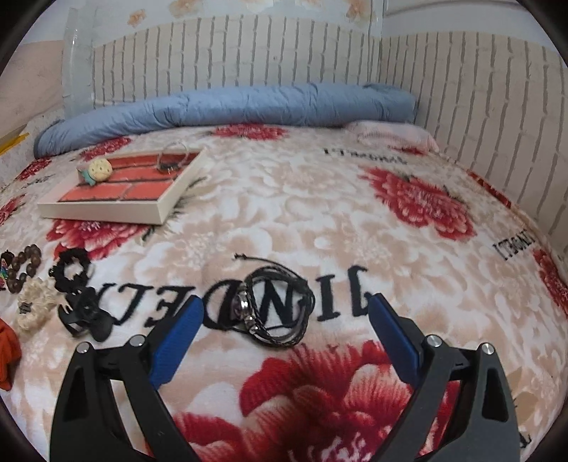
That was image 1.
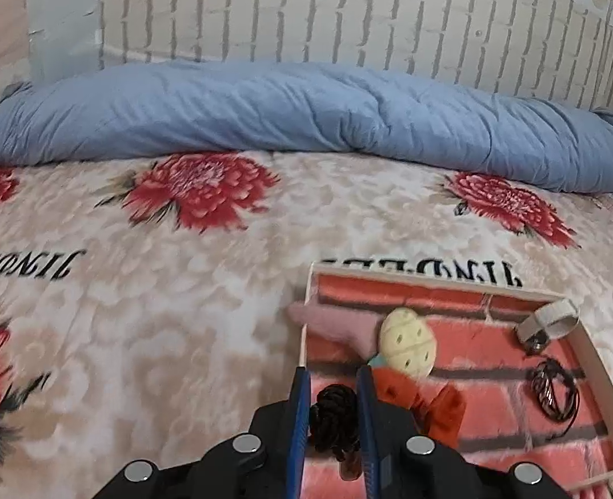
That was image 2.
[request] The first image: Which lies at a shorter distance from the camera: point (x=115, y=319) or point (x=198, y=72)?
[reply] point (x=115, y=319)
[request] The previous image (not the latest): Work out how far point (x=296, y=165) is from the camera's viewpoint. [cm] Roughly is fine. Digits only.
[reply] 43
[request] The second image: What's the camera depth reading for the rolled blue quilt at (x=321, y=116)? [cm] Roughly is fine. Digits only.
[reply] 65
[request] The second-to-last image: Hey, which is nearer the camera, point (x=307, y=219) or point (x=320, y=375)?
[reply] point (x=320, y=375)
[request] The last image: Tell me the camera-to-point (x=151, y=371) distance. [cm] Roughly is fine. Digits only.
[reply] 27
